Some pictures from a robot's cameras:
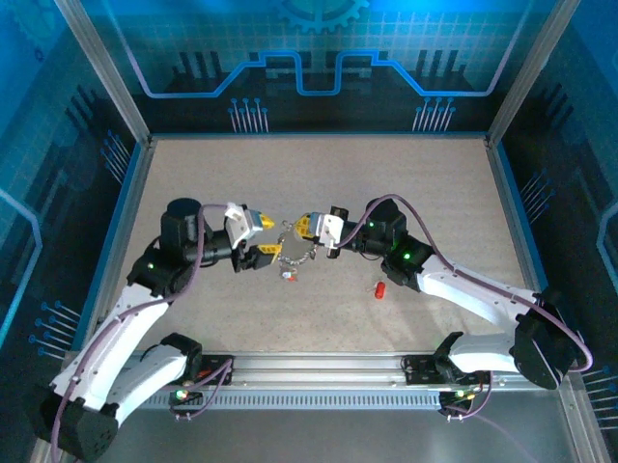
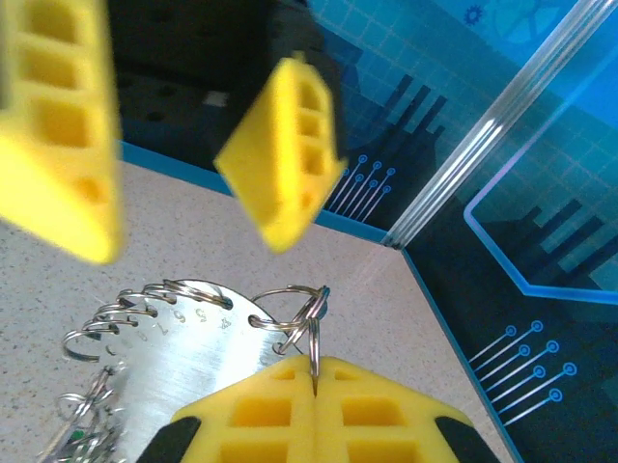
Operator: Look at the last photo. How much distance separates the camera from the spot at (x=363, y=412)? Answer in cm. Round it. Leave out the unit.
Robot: 7
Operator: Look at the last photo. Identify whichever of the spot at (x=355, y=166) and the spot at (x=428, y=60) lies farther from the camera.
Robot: spot at (x=355, y=166)
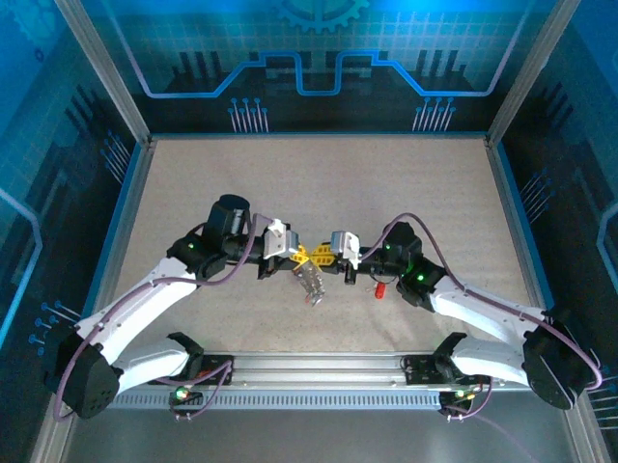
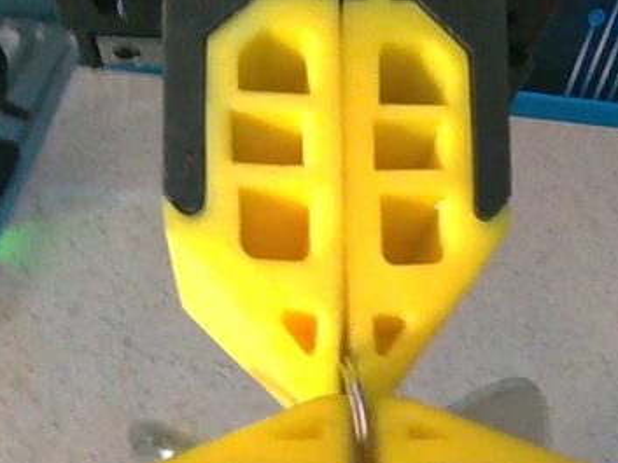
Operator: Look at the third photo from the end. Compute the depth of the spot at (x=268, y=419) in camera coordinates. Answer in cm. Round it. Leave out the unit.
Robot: 7
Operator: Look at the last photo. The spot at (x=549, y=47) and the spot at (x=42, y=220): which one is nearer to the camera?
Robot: spot at (x=42, y=220)
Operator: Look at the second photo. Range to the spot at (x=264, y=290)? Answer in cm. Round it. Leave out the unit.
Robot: 52
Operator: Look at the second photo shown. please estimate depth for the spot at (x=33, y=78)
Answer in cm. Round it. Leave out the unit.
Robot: 8
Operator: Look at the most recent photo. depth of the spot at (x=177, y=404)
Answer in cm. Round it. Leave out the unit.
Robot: 37
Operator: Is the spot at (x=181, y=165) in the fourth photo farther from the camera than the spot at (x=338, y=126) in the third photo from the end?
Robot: No.
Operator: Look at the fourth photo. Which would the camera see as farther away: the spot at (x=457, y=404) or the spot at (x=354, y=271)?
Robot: spot at (x=457, y=404)
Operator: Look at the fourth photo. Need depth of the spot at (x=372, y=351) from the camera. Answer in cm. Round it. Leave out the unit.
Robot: 10
